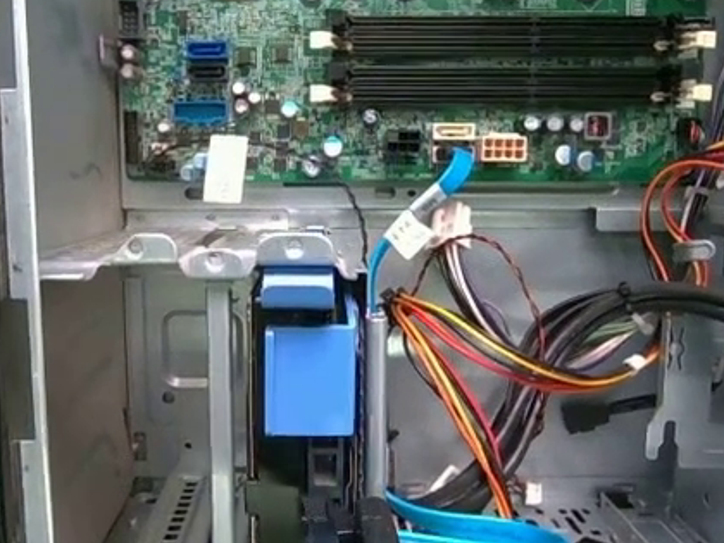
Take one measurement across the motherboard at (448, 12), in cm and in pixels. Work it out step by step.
Actual size ≈ 24.2 cm
Edges: (121, 12), (704, 12)
Apparent size = 704 − 121 = 583 px
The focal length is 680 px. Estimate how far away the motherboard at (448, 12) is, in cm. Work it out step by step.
Distance from the camera = focal length × actual size / apparent size = 680 × 24.2 / 583 = 28.2 cm
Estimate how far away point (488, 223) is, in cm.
30.6
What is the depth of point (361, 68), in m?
0.282
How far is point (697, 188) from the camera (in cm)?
27.9
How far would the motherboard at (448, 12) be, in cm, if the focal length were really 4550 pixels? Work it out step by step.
Distance from the camera = focal length × actual size / apparent size = 4550 × 24.2 / 583 = 188.9 cm
